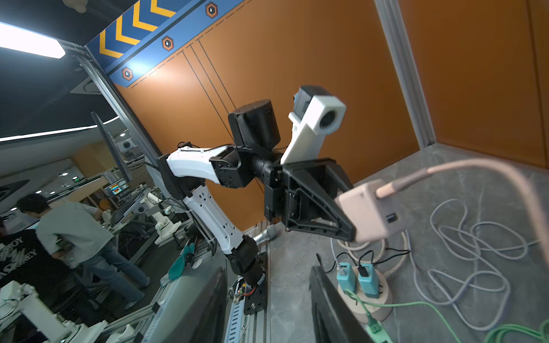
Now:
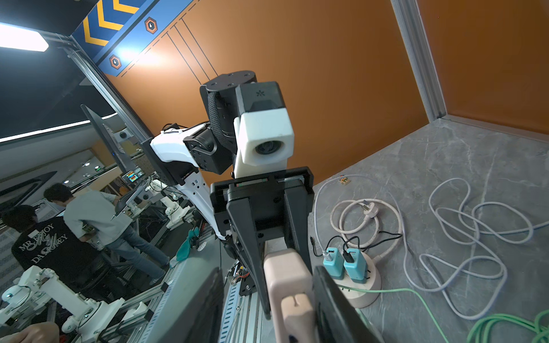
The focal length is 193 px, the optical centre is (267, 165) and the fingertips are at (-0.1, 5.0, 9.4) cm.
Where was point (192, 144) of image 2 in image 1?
[220, 163]
